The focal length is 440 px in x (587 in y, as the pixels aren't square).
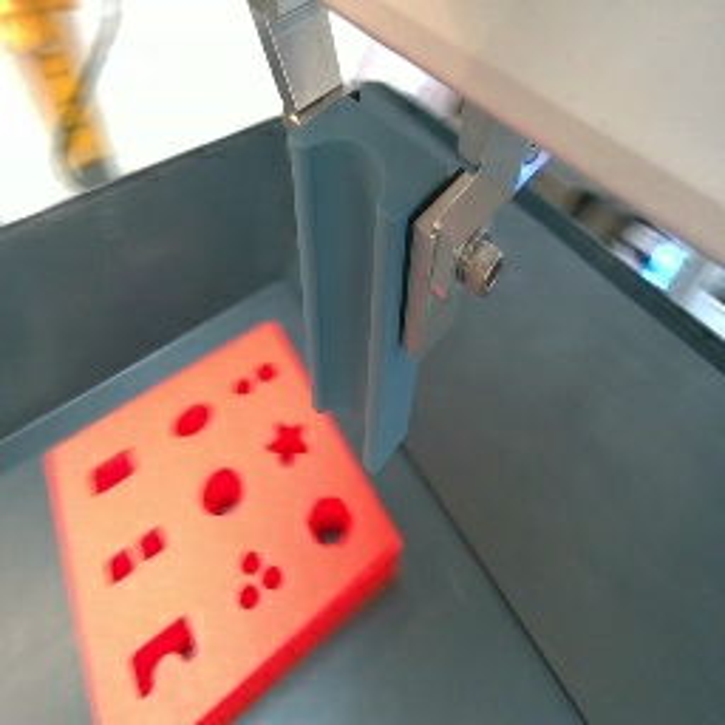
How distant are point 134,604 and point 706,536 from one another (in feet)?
1.347

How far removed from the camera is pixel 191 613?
32.8 cm

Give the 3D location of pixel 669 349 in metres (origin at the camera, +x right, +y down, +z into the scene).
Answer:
(0.232, -0.007, 0.321)

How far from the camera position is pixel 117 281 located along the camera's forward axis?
0.468m

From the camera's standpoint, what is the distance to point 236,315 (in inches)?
21.88

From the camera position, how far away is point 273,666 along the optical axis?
1.077ft

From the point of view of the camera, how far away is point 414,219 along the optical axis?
11.1 centimetres

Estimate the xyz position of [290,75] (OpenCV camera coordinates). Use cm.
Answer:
(-1.7, -5.7, 11.6)

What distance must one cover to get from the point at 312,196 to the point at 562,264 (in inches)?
12.33

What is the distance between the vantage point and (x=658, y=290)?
1.126ft

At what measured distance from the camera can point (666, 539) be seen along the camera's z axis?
312 millimetres

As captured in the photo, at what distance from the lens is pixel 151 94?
504 mm

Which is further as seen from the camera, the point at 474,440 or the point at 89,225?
the point at 89,225

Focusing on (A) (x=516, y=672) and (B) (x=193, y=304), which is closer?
(A) (x=516, y=672)

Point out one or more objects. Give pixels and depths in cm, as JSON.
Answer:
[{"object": "board", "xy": [222, 638], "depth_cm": 32.0}]

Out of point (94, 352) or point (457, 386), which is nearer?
point (457, 386)

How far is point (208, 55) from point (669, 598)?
1.996ft

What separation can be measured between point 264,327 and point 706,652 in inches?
16.44
